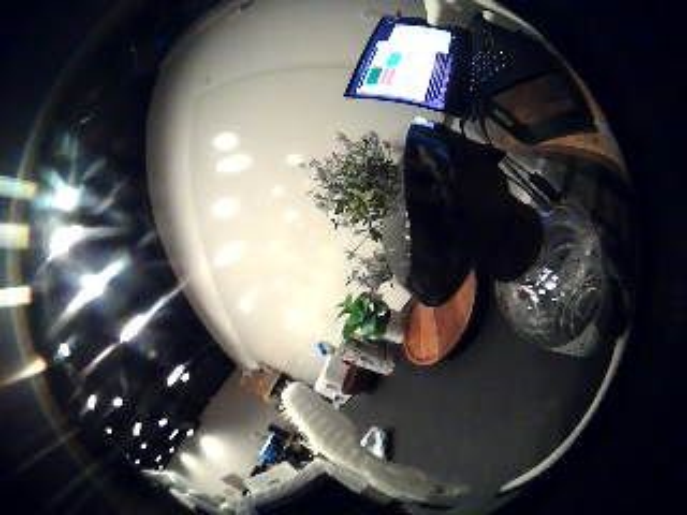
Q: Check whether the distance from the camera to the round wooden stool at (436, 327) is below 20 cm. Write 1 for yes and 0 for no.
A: 0
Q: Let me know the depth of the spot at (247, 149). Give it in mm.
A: Around 570 mm
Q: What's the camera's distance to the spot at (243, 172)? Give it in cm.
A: Around 63.7 cm
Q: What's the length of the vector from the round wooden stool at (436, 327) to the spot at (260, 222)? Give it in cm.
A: Around 80.7 cm
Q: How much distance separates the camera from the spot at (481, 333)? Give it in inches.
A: Around 7.5 in
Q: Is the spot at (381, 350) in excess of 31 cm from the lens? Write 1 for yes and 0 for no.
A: 1
